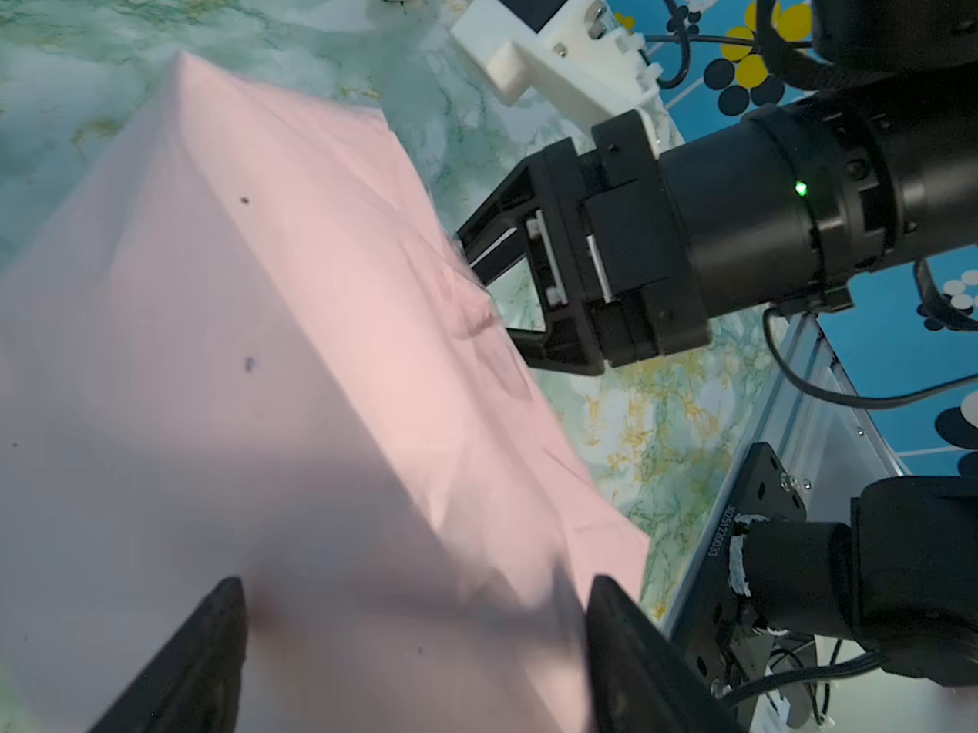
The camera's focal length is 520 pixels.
(1) Along the approach vector, what's the offset from the TCP to the paper at <250, 388>?
Solution: About 1.2 cm.
(2) What is the two-direction offset between the gripper axis and the paper at <250, 388>?
Solution: Move 2.7 cm to the left and 3.6 cm up.
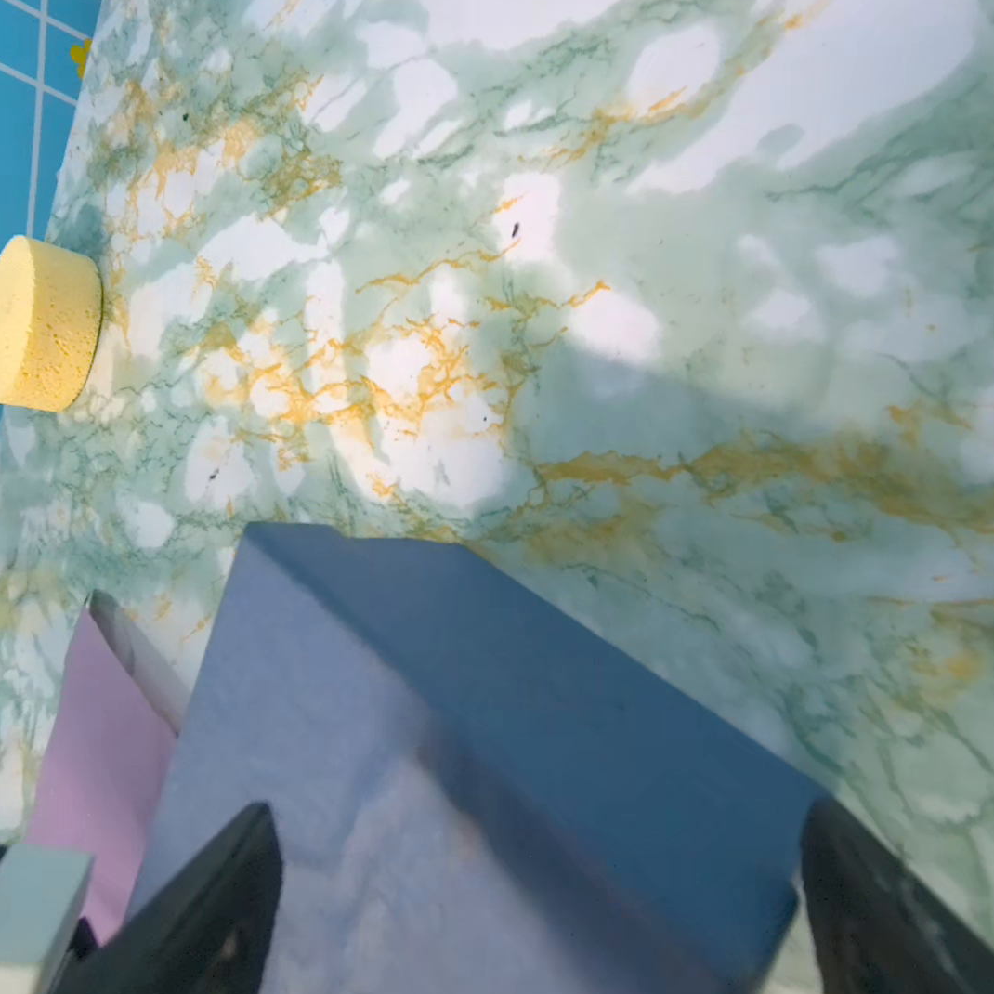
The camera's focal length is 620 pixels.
(3) Along the approach vector, what's the offset from the TCP to the round yellow sponge?
Solution: About 30.8 cm.
(4) What is the two-direction offset between the gripper axis and the gift box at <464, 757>?
Solution: Move 1.1 cm to the left and 0.2 cm up.
